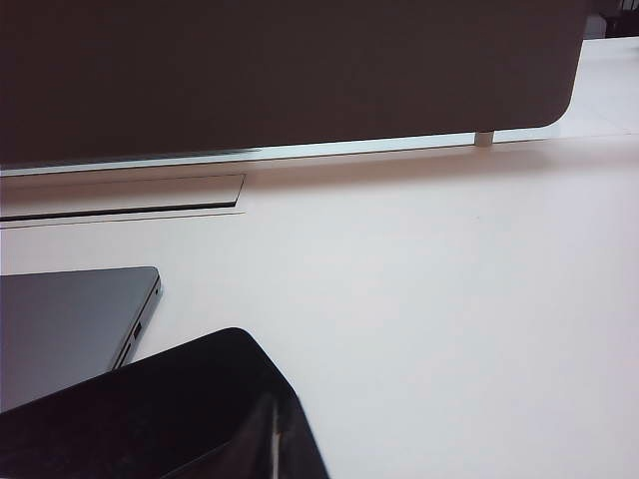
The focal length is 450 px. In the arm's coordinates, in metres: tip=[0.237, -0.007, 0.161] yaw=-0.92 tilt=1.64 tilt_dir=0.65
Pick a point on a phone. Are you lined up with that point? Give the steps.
Phone: at (139, 409)
Spot straight below the gripper: below the image
Error right in the image ≈ -0.101 m
Error up in the image ≈ 0.108 m
Image right, in the arm's axes = (cos(yaw), sin(yaw)) = (cos(-0.92), sin(-0.92)) = (0.606, -0.796)
Image up, in the arm's axes = (-sin(yaw), cos(yaw)) = (0.796, 0.606)
Move = error right × image right + error up × image up = -0.101 × (0.606, -0.796) + 0.108 × (0.796, 0.606) = (0.025, 0.146) m
New position = tip + move = (0.237, -0.007) + (0.025, 0.146) = (0.262, 0.139) m
Length of the move = √(0.025² + 0.146²) = 0.148 m
Lined up (within 0.02 m)? 0.148 ≥ 0.02, so no
